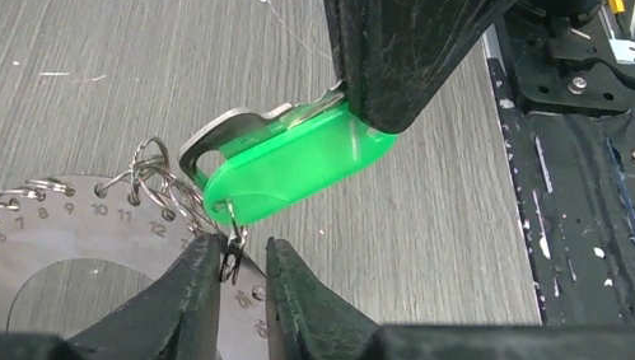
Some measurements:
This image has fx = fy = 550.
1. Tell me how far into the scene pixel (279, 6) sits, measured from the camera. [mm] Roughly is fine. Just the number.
367
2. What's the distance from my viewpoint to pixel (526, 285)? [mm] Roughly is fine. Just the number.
284
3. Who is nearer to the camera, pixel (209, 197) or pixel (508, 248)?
pixel (209, 197)
